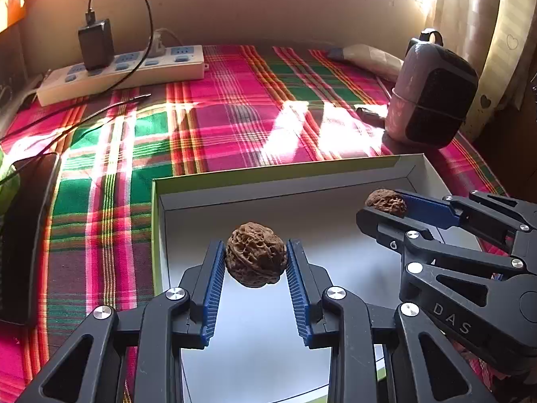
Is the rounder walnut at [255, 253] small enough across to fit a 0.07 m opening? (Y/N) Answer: Y
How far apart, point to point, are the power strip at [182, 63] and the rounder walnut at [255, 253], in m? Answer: 0.27 m or so.
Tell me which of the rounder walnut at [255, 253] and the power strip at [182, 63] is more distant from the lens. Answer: the power strip
